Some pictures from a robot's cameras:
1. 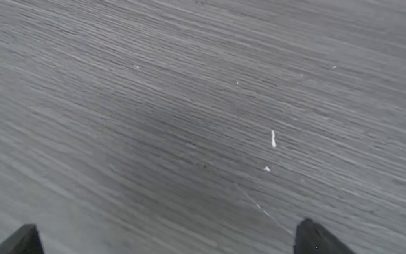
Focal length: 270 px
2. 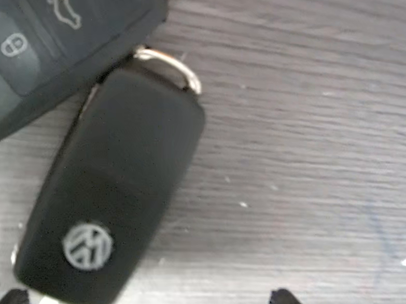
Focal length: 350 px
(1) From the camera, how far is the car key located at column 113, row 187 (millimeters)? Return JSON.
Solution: {"result_mm": 88}
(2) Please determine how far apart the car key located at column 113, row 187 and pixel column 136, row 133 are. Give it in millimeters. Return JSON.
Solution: {"result_mm": 14}
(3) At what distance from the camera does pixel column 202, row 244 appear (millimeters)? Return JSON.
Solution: {"result_mm": 119}
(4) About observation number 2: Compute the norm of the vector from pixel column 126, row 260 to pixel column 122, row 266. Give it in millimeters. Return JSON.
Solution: {"result_mm": 2}
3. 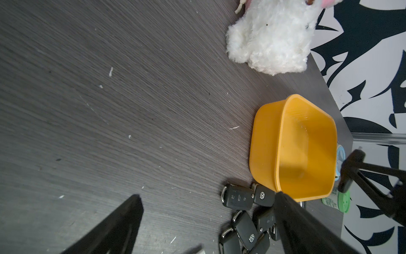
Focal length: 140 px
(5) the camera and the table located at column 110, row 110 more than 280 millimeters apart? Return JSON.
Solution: {"result": false}
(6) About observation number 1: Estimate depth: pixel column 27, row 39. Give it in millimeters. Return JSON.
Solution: {"result_mm": 204}
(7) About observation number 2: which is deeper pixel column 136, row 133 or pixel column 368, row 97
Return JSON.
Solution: {"result": "pixel column 368, row 97"}
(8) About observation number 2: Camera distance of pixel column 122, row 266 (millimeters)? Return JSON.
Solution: {"result_mm": 94}
